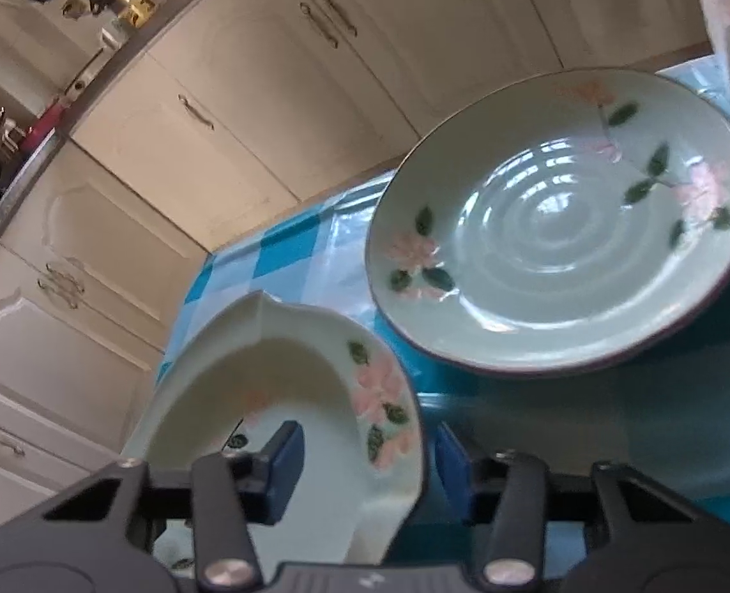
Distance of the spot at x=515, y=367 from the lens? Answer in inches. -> Roughly 5.2 inches from the viewpoint.
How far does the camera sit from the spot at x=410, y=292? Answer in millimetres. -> Approximately 191 millimetres.
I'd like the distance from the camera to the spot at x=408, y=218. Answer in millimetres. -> Looks like 219 millimetres.
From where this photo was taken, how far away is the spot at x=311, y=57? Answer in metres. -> Maybe 0.899 metres.
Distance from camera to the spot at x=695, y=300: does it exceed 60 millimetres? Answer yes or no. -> yes
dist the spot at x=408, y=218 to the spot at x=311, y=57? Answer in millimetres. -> roughly 832 millimetres
